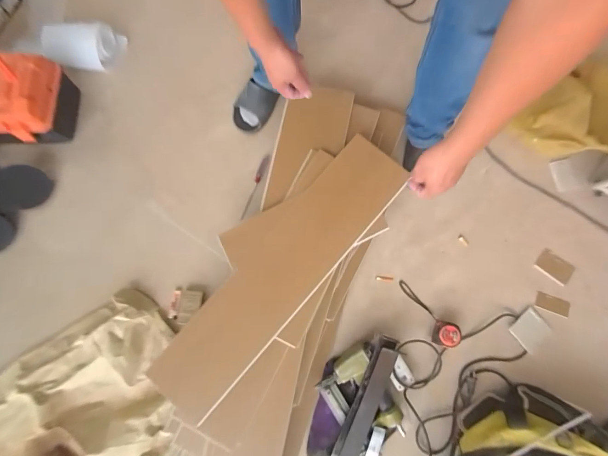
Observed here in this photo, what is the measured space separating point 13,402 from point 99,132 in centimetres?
83.6

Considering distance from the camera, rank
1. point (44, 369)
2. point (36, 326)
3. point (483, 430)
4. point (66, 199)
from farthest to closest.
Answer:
point (66, 199) > point (36, 326) > point (44, 369) > point (483, 430)

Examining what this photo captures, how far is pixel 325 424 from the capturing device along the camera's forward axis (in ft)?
2.71

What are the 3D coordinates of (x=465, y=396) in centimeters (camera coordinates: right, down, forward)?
(42.1, 43.8, 83.0)

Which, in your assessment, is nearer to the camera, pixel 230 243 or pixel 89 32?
pixel 230 243

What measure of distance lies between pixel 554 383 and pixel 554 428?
0.21 metres

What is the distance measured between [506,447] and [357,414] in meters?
0.33

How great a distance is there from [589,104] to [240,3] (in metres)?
0.93

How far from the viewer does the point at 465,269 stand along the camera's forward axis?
894 millimetres

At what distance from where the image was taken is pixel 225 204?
40.37 inches

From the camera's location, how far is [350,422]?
2.577ft

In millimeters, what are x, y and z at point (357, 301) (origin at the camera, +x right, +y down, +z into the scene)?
(149, 204, 884)

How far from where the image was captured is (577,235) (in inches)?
35.88

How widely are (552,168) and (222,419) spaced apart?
1.15m

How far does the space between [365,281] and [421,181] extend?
1.311 feet

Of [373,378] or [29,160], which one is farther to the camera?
[29,160]

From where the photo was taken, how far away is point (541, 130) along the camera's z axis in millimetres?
865

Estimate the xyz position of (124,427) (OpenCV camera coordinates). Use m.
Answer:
(-0.440, 0.489, 0.793)

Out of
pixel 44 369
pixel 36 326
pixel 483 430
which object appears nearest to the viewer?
pixel 483 430

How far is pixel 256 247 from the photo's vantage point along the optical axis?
0.85 metres

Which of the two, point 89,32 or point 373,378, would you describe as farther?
point 89,32

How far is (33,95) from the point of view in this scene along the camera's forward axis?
0.88m

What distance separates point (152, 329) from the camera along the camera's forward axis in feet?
2.89
